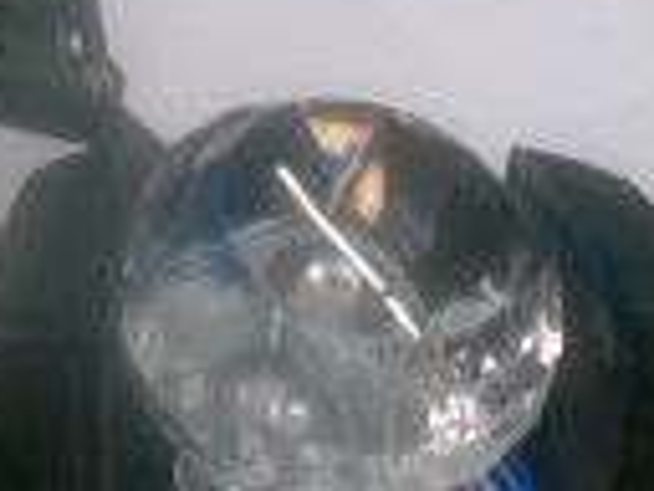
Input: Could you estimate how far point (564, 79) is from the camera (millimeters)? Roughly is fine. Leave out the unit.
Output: 395
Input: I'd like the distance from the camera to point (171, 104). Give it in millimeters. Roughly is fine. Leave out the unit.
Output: 357
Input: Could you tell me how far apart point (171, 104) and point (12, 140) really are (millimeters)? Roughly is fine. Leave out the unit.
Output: 53
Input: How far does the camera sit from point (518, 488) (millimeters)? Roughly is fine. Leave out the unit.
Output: 245
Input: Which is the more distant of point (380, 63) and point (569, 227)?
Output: point (380, 63)
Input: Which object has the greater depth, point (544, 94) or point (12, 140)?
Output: point (544, 94)
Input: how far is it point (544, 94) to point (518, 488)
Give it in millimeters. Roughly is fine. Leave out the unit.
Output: 179
